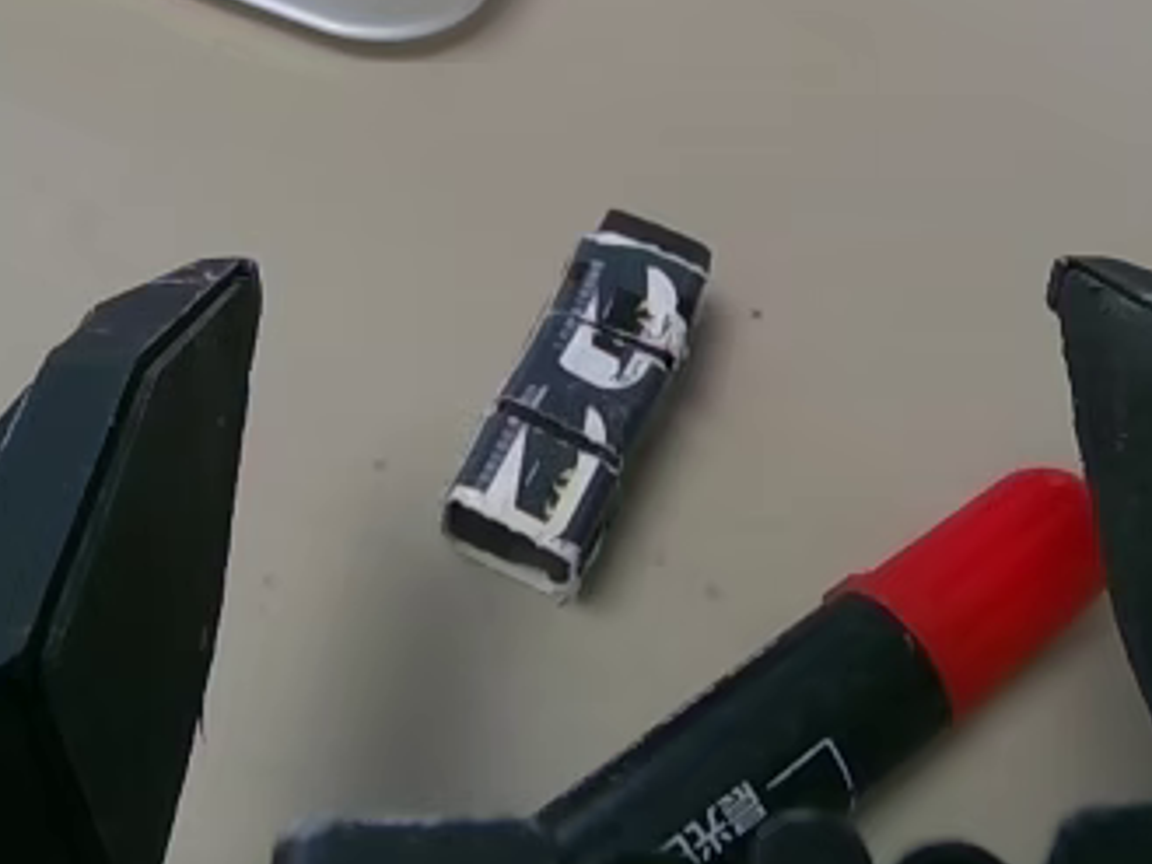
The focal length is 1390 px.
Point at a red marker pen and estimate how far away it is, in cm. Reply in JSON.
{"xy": [922, 634], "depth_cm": 14.6}
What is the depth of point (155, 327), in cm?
10.2
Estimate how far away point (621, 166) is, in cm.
19.2
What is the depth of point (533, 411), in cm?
15.8
